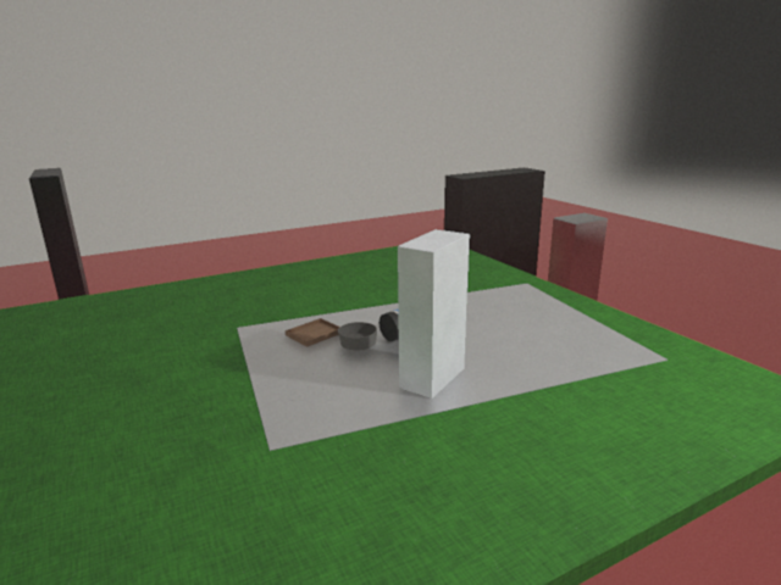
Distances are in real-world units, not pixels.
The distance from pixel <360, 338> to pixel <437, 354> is 7.2 inches.
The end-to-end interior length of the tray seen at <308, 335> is 2.9 inches.
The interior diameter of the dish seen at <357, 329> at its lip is 2.5 inches.
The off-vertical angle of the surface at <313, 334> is 85°.
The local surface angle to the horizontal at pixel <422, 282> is 90°.
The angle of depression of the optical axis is 21°.
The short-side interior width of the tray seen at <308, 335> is 2.4 inches.
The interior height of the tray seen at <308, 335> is 0.3 inches.
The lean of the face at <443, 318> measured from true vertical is 0°.
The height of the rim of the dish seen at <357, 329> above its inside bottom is 0.8 inches.
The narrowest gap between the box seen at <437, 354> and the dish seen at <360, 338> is 4.2 inches.
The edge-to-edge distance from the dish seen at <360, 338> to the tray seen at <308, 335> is 0.6 inches.
